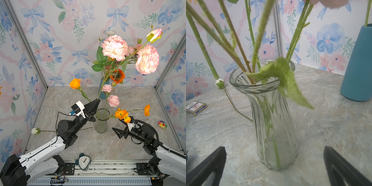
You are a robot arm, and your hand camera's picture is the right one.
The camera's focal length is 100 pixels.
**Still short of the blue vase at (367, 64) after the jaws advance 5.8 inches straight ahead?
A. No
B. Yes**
B

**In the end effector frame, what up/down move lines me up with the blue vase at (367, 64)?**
0.8 inches up

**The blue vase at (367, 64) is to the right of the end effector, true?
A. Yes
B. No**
A

